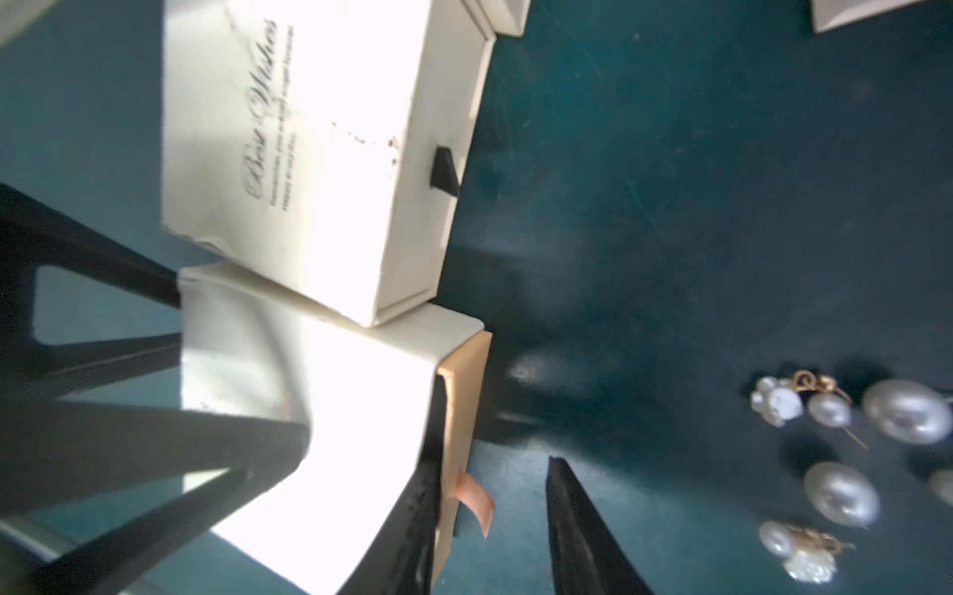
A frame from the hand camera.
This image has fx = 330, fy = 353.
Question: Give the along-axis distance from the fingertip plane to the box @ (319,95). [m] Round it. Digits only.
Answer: 0.03

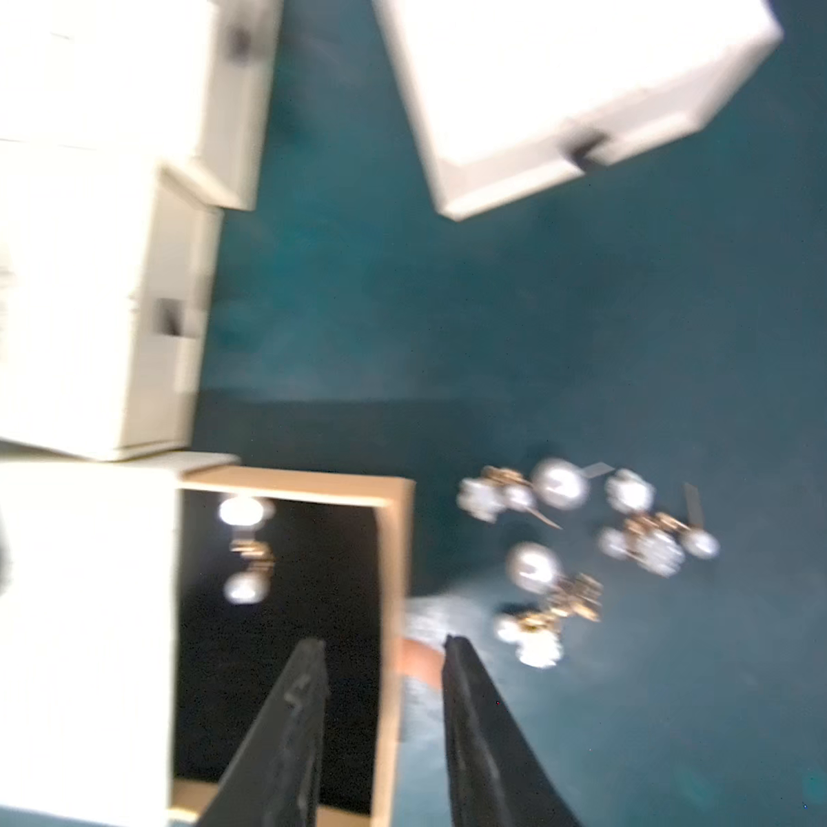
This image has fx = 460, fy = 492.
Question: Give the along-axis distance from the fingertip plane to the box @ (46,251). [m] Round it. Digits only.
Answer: 0.08

